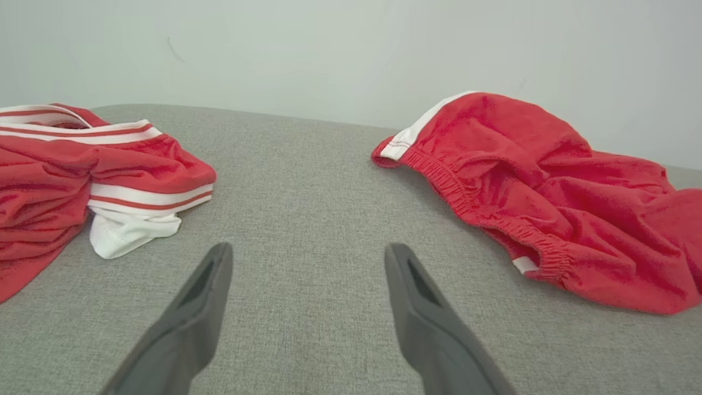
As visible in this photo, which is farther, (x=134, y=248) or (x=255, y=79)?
(x=255, y=79)

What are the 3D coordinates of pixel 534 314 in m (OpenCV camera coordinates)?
(0.111, 0.072, 0.245)

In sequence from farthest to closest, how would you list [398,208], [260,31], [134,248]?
[260,31]
[398,208]
[134,248]

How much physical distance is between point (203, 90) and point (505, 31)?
0.447 meters

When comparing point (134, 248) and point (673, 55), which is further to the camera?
point (673, 55)

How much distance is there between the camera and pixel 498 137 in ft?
1.027

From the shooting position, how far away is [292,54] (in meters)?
0.562

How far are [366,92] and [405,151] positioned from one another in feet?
0.984

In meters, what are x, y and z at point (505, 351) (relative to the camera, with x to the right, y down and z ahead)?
(0.085, 0.086, 0.221)

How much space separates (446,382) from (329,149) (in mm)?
315

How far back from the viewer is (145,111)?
0.417 meters

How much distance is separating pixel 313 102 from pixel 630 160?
40.7cm

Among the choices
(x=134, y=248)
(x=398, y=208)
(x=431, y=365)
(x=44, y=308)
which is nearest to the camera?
(x=431, y=365)

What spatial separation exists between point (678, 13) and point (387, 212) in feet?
1.868

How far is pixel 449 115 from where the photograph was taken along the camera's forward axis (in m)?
0.344

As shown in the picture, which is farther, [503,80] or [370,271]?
[503,80]

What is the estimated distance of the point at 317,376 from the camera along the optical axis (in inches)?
7.48

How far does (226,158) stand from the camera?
332mm

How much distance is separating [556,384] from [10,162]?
330 millimetres

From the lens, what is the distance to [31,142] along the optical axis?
21.3 centimetres

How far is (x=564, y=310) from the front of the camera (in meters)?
0.251

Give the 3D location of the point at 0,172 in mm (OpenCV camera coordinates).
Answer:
(-192, -14, 186)

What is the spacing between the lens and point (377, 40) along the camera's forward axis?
1.844 ft
